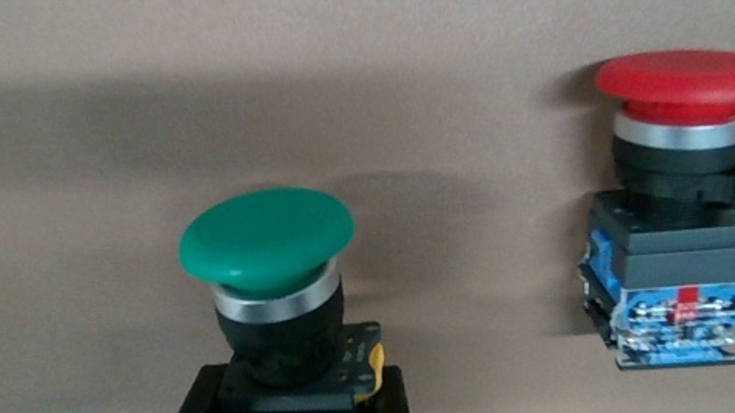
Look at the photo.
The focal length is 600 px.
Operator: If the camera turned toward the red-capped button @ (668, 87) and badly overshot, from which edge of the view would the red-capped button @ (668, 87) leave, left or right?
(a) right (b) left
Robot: b
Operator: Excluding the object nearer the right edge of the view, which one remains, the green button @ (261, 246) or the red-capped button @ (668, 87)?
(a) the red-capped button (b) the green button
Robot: b
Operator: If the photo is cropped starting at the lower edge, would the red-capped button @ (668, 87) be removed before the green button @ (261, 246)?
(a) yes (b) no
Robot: b
